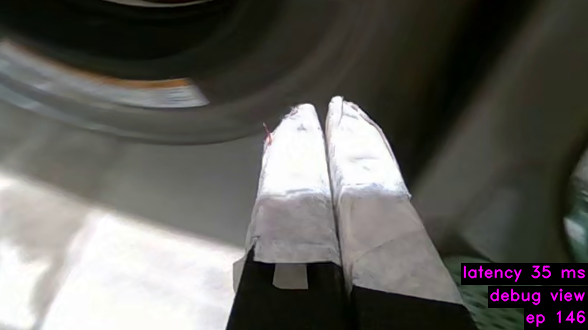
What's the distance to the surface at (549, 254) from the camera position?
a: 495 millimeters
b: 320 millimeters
a
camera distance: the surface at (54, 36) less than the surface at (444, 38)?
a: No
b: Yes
a
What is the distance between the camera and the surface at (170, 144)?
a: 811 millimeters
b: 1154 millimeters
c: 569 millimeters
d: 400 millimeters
c
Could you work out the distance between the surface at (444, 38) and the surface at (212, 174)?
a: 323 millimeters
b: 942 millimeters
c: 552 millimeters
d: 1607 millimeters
a
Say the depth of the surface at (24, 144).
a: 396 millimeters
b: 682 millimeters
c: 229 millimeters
b
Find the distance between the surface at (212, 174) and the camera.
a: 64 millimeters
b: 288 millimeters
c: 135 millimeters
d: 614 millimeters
d
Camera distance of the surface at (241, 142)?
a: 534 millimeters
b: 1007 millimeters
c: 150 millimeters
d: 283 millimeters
a
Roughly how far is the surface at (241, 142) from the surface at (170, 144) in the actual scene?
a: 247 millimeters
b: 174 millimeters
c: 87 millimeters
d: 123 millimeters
c
